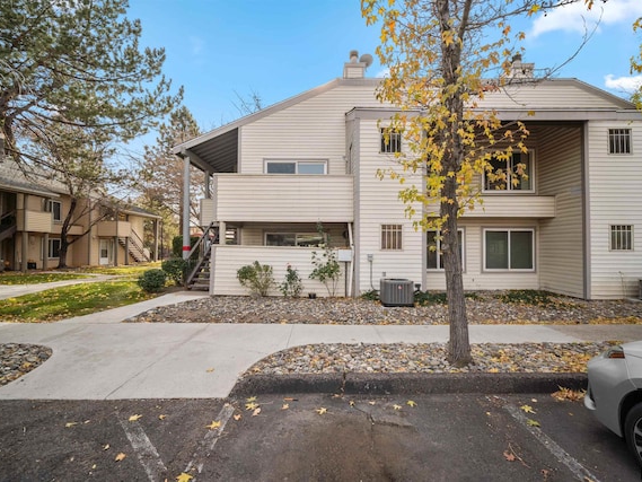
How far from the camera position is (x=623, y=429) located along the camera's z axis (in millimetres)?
2437

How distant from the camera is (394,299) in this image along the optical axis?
322 inches

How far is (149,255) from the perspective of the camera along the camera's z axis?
3128cm

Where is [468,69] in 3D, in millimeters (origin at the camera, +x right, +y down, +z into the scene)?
(2081, -2407, 4045)

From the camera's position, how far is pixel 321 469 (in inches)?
94.0

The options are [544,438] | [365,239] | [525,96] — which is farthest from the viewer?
[525,96]

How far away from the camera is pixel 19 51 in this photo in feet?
25.4

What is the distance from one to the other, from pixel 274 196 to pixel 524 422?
28.0ft

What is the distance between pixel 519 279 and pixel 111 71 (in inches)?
619

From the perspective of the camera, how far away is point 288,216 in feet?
32.4

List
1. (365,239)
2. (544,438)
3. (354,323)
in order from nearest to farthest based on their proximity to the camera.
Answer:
(544,438), (354,323), (365,239)

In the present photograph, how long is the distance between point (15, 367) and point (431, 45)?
770cm

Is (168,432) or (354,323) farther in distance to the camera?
(354,323)

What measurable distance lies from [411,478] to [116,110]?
12.1m

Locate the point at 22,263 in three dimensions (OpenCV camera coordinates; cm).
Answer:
(-1821, 137, 1826)

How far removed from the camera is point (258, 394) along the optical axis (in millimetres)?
3663

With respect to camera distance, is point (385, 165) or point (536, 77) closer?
point (536, 77)

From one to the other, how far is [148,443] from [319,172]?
32.6 ft

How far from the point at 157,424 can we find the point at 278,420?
4.02 feet

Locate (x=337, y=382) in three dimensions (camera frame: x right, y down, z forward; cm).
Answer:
(22, 179, 371)

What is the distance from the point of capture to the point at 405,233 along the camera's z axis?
30.8 feet

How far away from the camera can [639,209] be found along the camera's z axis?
30.1 feet

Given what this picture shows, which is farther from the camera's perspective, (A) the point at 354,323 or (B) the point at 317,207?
(B) the point at 317,207
